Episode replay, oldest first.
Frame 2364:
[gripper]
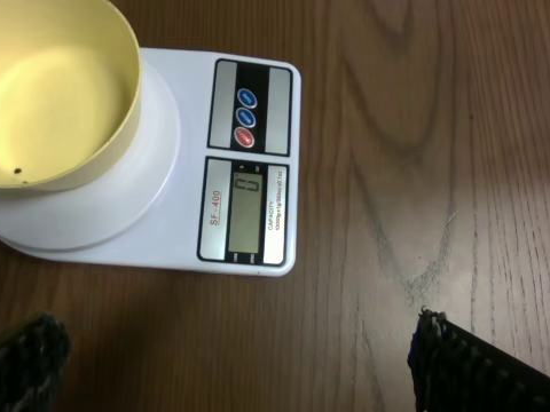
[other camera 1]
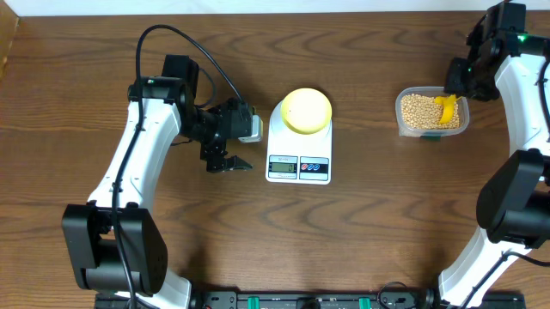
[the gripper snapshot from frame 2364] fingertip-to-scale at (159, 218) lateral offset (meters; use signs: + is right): -0.051
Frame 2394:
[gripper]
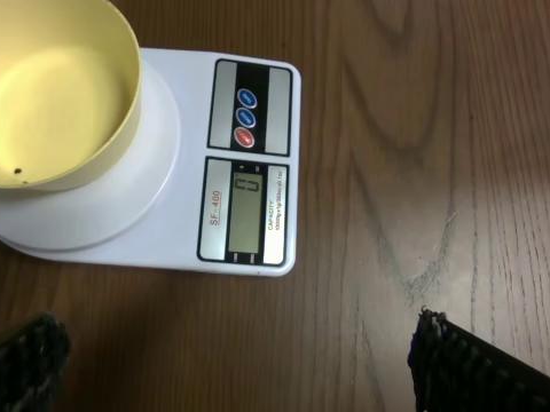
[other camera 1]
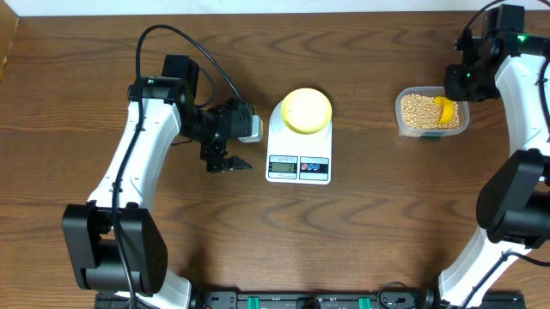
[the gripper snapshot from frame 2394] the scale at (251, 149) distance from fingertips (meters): 0.171
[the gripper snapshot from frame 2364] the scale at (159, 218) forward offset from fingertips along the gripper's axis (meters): 0.136
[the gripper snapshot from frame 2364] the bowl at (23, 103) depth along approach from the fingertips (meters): 0.160
